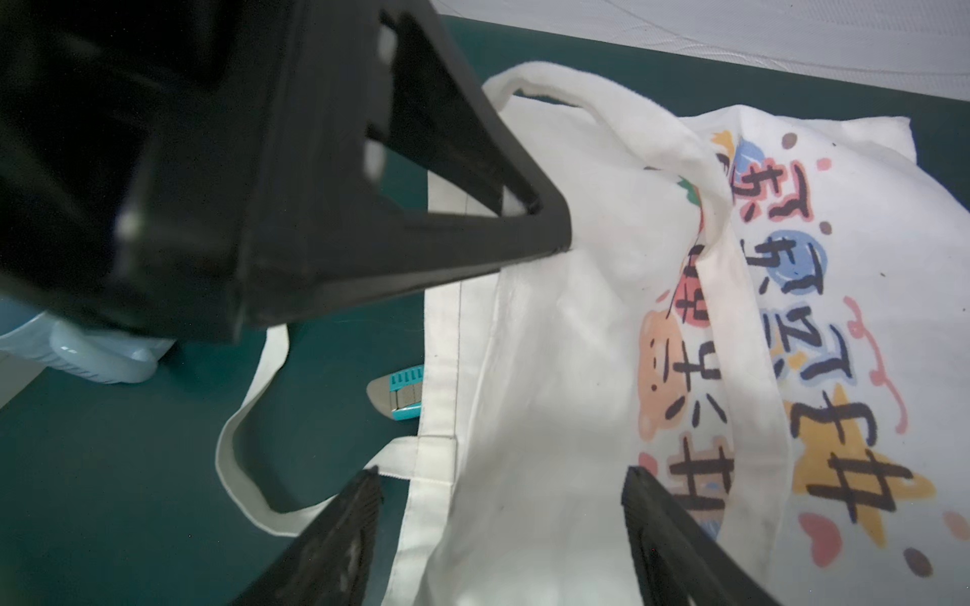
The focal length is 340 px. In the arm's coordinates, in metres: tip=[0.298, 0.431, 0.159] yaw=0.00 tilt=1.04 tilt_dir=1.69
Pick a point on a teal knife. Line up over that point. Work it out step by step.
Teal knife: pixel (402, 393)
Going straight down, the gripper lands at: (532, 512)
Gap right in the picture ≈ -0.096 m
Gap up in the picture ≈ 0.073 m
Picture right, in the arm's axes = (cos(yaw), sin(yaw)) = (cos(0.00), sin(0.00)) = (1.000, 0.000)
Picture up, in the arm's axes = (-sin(yaw), cos(yaw)) = (0.000, 1.000)
Move = gap right · picture right + gap up · picture up = -0.096 · (1.000, 0.000) + 0.073 · (0.000, 1.000) = (-0.096, 0.073) m
Target = tip + move = (0.298, 0.431) + (-0.096, 0.073) = (0.202, 0.504) m
Length of the move = √((-0.096)² + 0.073²) = 0.121 m
Lined up to begin with (within 0.02 m)? 0.121 ≥ 0.02, so no
